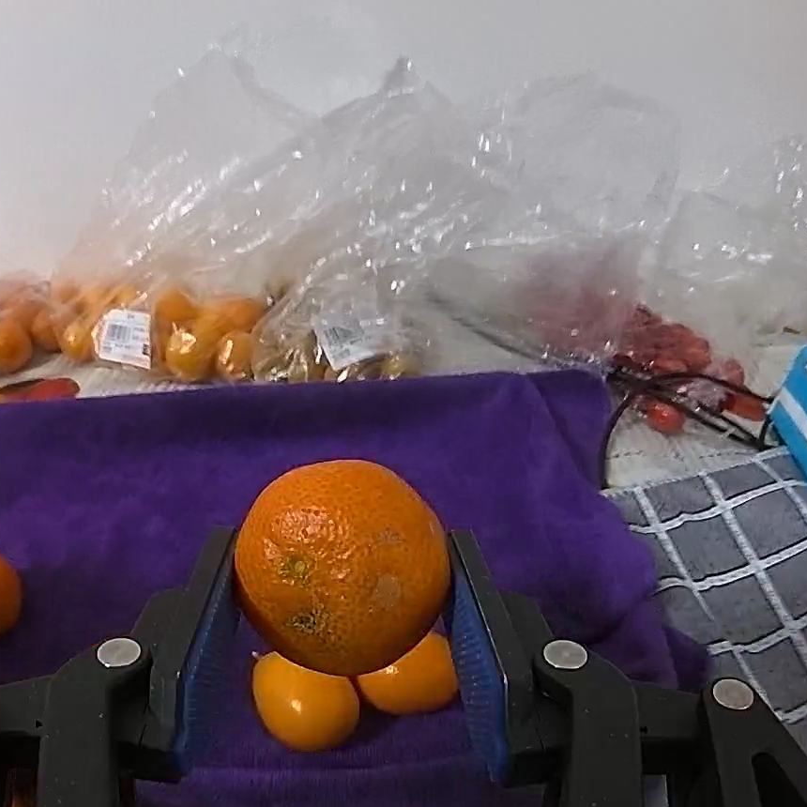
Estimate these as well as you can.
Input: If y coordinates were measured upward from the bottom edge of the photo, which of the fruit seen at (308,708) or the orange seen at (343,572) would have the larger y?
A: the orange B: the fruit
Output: A
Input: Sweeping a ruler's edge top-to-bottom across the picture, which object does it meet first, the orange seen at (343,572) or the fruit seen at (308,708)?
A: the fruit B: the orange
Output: B
